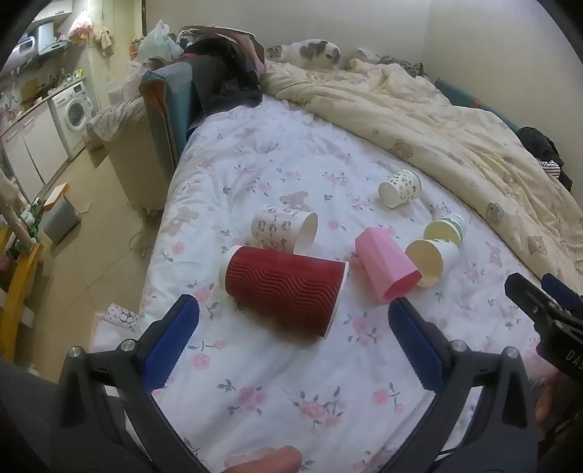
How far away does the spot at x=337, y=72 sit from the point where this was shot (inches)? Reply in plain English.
The depth is 42 inches.

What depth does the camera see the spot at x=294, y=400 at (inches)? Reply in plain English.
The depth is 7 inches.

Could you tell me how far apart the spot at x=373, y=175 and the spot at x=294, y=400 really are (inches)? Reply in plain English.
I'd say 18 inches.

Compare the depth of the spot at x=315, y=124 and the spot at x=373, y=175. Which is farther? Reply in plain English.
I'd go with the spot at x=315, y=124.

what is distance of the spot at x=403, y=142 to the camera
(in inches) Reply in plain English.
Roughly 20 inches.

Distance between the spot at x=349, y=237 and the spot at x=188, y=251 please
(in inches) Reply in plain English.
Looks like 10 inches.

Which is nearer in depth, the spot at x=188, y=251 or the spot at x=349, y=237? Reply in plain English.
The spot at x=188, y=251, I think.

